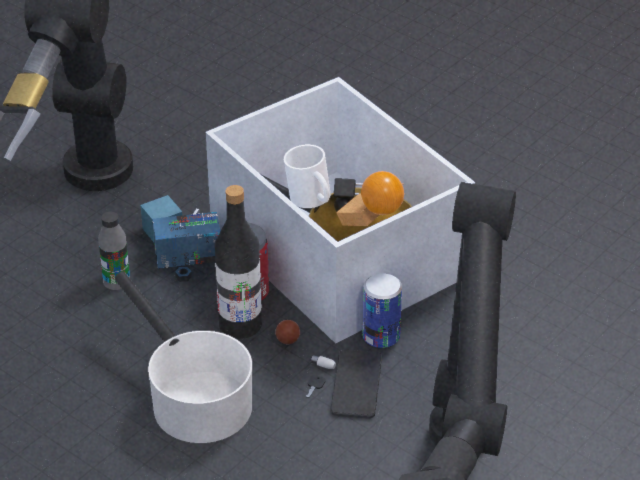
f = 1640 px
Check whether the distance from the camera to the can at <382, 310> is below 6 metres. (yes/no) Yes
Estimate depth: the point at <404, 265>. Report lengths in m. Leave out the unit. 2.86
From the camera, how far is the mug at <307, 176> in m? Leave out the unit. 2.90
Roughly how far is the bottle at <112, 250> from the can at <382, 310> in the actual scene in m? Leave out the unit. 0.50
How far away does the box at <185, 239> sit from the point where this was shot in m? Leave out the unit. 2.98
